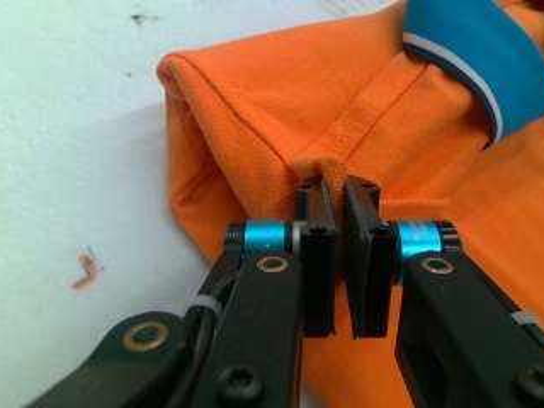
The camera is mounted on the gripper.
**Question:** Please tell me the depth of point x=487, y=306 as seen from the camera.
**Answer:** About 59 millimeters

**Question:** Give the depth of point x=437, y=56 relative to the camera.
**Answer:** About 138 millimeters

**Question:** Find the distance between point x=454, y=345 and the camera.
**Answer:** About 53 millimeters

